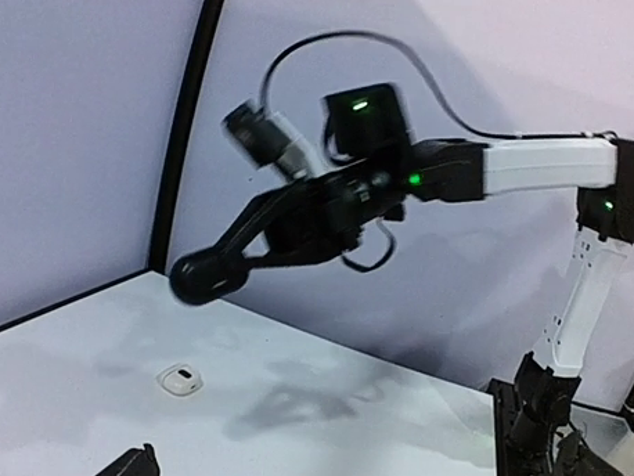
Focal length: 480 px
**Question:** the camera and point [486, 316] more than 20 inches apart?
A) No B) Yes
**Answer:** B) Yes

**Question:** the camera and point [177, 111] more than 20 inches apart?
A) No B) Yes
**Answer:** B) Yes

**Question:** the camera and point [422, 285] more than 69 inches apart?
A) No B) Yes
**Answer:** A) No

**Question:** the camera and point [238, 338] more than 20 inches apart?
A) Yes B) No
**Answer:** A) Yes

**Question:** the camera and point [555, 195] more than 60 inches apart?
A) No B) Yes
**Answer:** A) No

